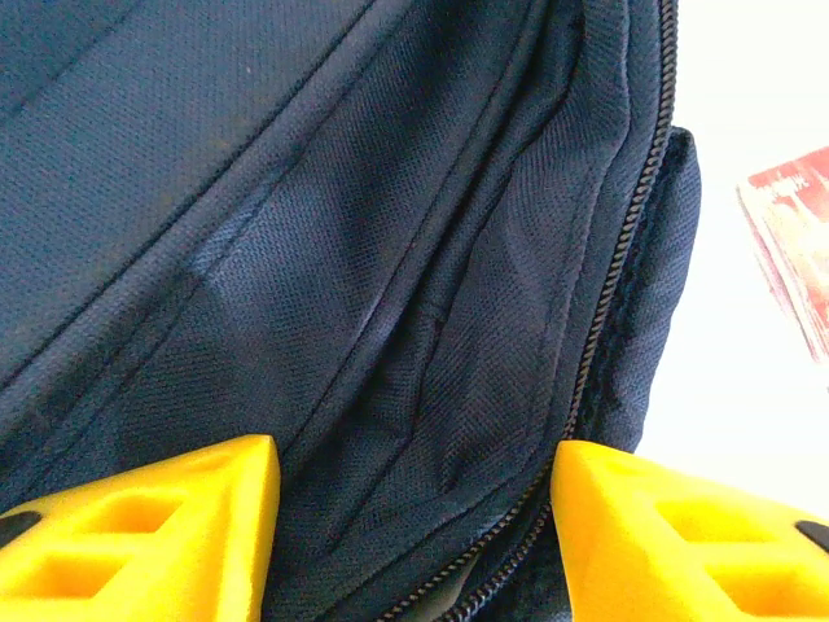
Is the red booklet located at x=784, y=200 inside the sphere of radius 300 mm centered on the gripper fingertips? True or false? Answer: true
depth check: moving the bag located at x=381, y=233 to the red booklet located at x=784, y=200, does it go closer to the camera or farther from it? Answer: farther
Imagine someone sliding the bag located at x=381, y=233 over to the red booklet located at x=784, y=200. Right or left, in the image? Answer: right
